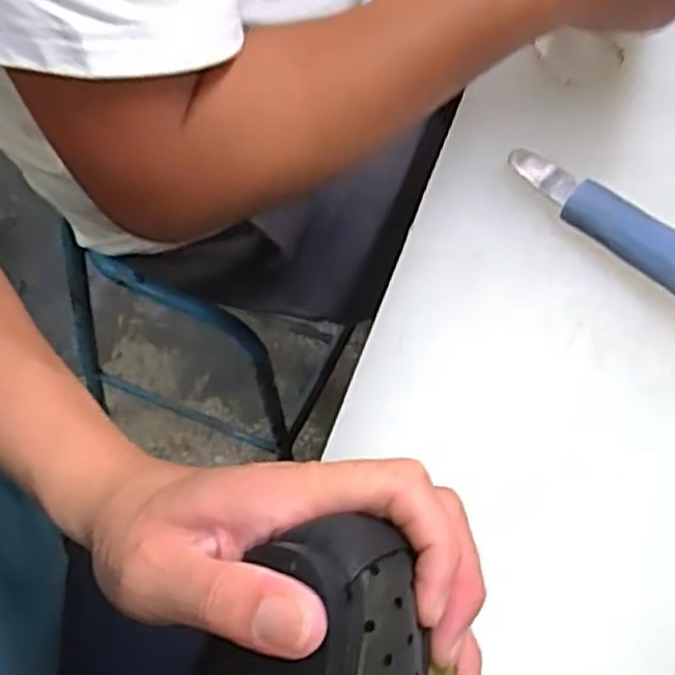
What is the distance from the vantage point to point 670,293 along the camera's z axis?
1.397ft

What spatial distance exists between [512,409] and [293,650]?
232 millimetres

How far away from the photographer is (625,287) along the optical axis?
0.429 meters

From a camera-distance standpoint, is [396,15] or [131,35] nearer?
[131,35]

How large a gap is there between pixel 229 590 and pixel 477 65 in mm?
310

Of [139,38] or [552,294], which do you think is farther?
[552,294]

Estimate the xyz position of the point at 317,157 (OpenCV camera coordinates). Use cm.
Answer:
(-0.9, -9.3, 42.8)

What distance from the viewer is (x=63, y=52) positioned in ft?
1.151

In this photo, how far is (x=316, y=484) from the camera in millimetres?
272

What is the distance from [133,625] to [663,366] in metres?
0.334

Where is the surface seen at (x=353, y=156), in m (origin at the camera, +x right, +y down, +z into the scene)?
(0.009, -0.095, 0.436)

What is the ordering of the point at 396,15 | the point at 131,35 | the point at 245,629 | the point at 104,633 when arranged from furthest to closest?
the point at 104,633 → the point at 396,15 → the point at 131,35 → the point at 245,629

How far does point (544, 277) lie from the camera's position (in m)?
0.435

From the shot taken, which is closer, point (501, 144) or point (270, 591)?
point (270, 591)

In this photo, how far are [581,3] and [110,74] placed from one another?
0.232 meters

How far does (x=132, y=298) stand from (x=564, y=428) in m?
0.961

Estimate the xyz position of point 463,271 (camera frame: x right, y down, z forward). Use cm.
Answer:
(7.0, -3.6, 43.7)

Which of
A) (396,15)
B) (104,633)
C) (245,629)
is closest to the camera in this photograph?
(245,629)

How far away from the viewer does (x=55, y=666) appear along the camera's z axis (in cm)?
43.2

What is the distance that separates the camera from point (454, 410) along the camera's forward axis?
42.6 centimetres

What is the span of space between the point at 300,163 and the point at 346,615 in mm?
259

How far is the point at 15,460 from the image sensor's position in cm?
33.2

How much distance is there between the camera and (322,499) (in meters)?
0.269
